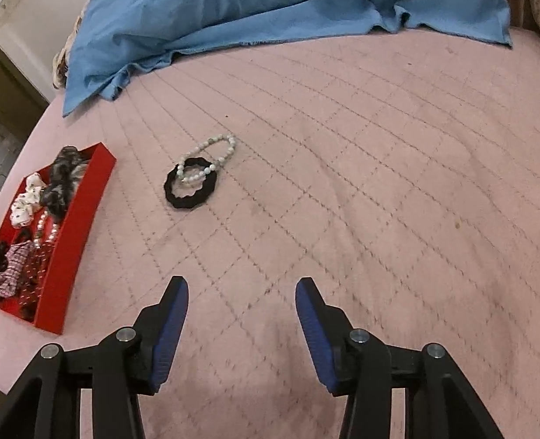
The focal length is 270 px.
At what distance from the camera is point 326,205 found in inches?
7.91

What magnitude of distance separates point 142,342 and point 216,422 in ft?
0.38

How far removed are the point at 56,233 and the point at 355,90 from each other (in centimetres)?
39.4

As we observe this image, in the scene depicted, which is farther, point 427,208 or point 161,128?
point 161,128

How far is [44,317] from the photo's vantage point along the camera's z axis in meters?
0.18

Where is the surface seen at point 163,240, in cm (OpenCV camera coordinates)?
(-9.4, 1.9, 22.4)

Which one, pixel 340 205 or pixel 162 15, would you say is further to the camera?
pixel 162 15

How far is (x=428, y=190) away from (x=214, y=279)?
17.8 cm

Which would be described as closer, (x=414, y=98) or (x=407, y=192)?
(x=407, y=192)

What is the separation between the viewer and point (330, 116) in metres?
0.25

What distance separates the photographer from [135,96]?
0.40 meters

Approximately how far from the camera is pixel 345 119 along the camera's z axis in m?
0.24

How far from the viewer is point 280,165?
231 mm

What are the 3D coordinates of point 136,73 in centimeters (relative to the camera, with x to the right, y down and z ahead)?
(-27.8, -31.5, 46.1)

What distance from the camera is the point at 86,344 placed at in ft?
0.60

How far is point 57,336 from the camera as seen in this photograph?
0.635 ft

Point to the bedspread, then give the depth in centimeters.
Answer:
(377,173), 20.2 centimeters

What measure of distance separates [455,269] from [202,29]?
52.1 centimetres

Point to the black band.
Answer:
[191, 191]
